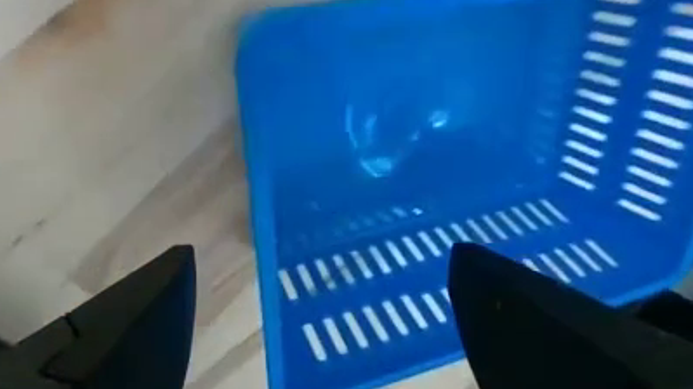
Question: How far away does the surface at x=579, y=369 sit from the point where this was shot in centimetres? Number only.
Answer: 7.4

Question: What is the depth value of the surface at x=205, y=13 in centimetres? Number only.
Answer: 16.0

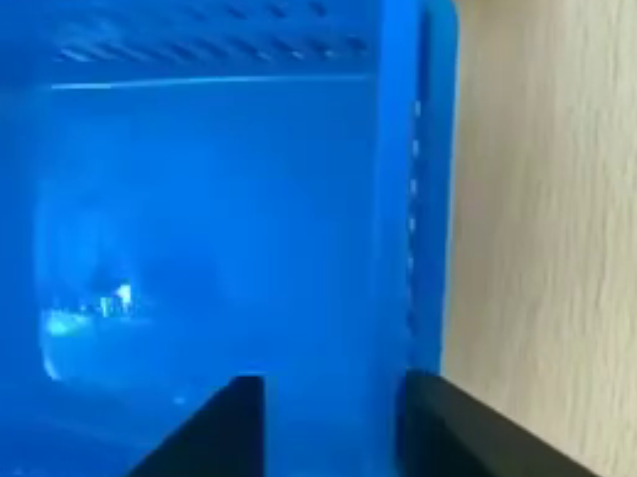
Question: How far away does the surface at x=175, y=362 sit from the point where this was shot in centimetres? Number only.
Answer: 20.1

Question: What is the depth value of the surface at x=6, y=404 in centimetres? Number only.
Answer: 21.0

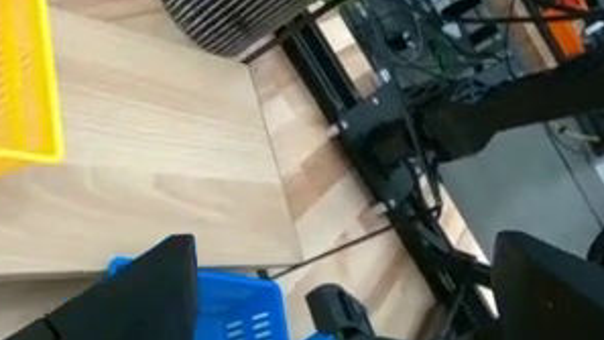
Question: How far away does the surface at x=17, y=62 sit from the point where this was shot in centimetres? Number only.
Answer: 37.4

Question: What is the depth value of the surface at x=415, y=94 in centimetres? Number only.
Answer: 78.2

